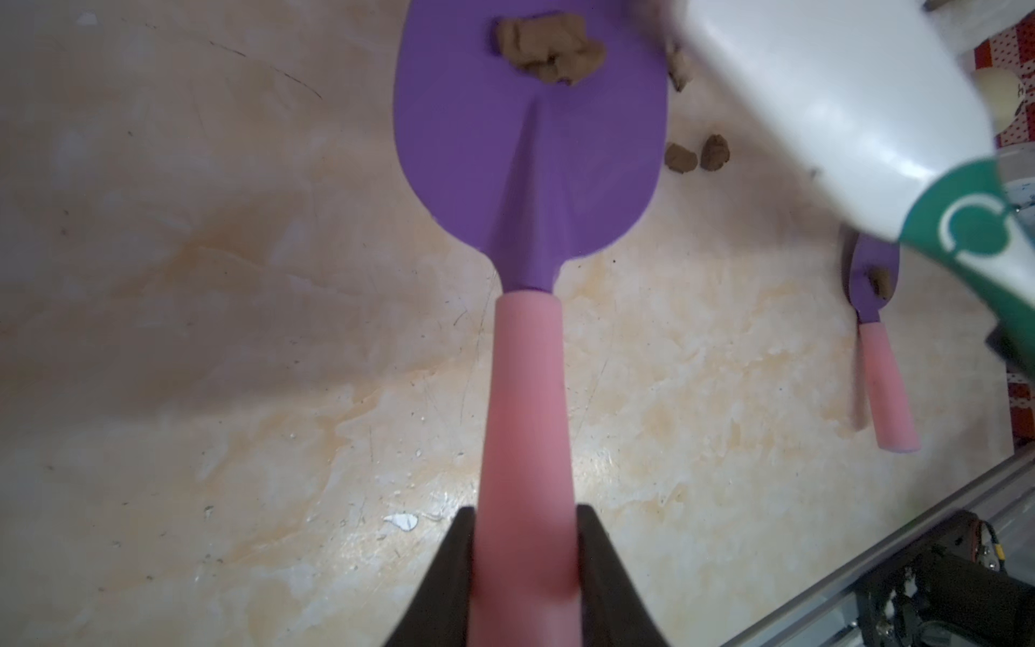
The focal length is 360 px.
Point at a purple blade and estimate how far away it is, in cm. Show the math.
Pixel: (530, 163)
Edges: (396, 145), (663, 145)
Span in the image = 663 - 396 = 267 px
True span: about 7.1 cm
Distance = focal length * true span / span in the image = 360 * 7.1 / 267 = 9.6 cm
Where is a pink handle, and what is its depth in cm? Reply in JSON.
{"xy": [885, 387], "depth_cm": 30.7}
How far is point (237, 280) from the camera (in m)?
0.17
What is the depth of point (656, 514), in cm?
24.9
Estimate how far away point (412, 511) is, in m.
0.19
